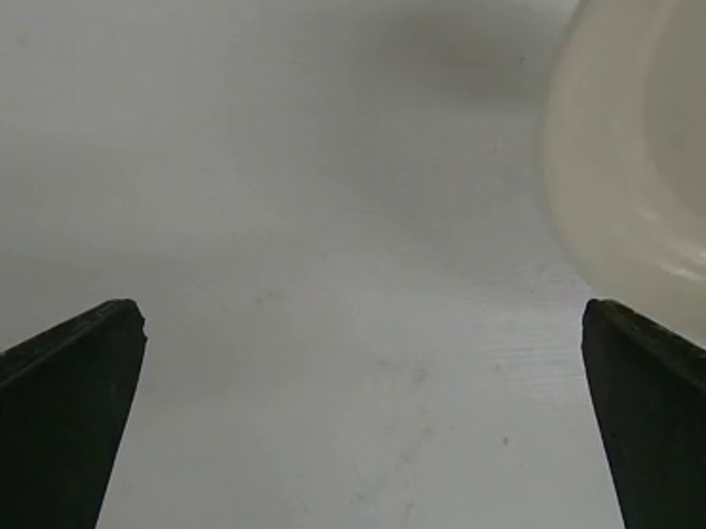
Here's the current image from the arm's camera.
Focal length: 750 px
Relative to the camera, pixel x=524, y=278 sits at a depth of 390 millimeters.
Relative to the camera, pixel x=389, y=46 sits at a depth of 352 millimeters.
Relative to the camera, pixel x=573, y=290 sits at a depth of 394 millimeters.
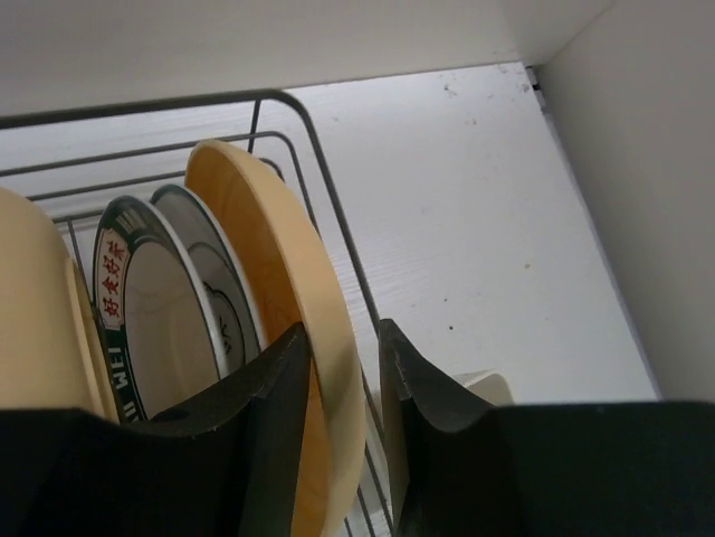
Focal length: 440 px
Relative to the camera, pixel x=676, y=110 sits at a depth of 411 millimeters.
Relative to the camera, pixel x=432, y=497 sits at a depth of 57 millimeters.
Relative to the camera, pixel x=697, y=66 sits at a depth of 386 millimeters.
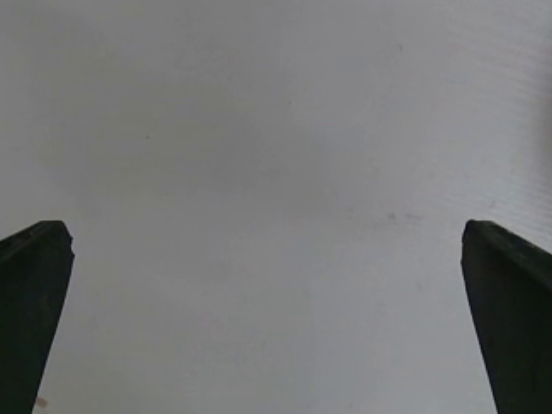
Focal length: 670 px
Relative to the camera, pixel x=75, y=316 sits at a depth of 346 millimeters.
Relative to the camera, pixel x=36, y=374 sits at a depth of 136 millimeters.
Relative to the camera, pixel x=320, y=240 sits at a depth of 290 millimeters.
